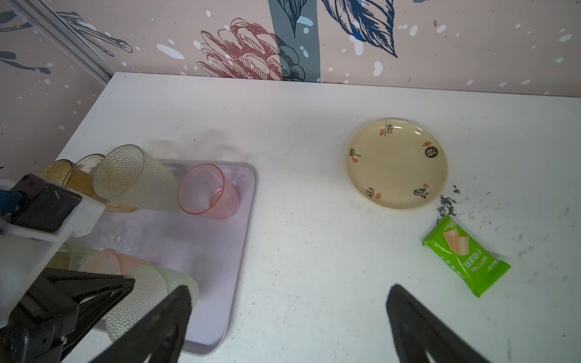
**Question:** What's the approach distance from the fingertips to the cream round plate near (396,161)? Report lengths in cm. Just the number.
**Answer:** 25.0

**Question:** Should the TCP slide left or right to align with the lilac tray near (194,245)?
**Answer:** left

**Question:** Distance the end effector must still advance to come level with the green snack packet near (452,245)? Report lengths in cm. Just the number.
**Answer:** 13.8

**Question:** After going 9.2 cm forward, am I still short of the lilac tray near (194,245)? Write 1 for yes and 0 for no.
**Answer:** 1

